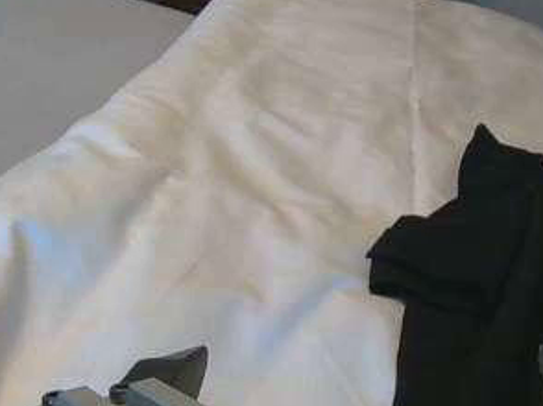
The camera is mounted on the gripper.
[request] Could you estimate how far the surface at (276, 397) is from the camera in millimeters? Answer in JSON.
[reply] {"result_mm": 380}
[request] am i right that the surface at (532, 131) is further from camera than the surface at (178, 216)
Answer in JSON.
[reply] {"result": true}
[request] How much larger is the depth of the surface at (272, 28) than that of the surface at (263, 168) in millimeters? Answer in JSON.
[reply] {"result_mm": 440}
